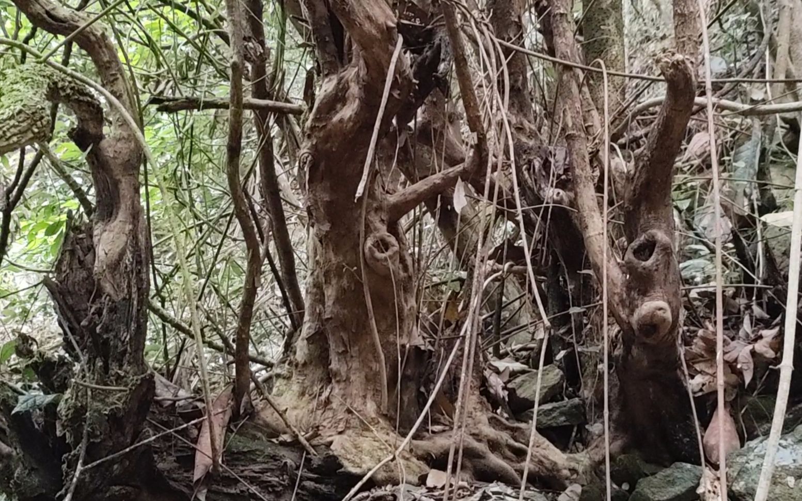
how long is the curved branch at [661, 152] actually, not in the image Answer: I'd put the curved branch at [661, 152] at 0.37 m.
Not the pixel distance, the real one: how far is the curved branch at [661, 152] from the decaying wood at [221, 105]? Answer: I'd say 1.05 m.
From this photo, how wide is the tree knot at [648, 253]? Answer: Roughly 0.07 m.
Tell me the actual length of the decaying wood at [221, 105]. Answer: close to 0.37 m
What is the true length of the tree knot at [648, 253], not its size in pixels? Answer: Around 0.10 m long.
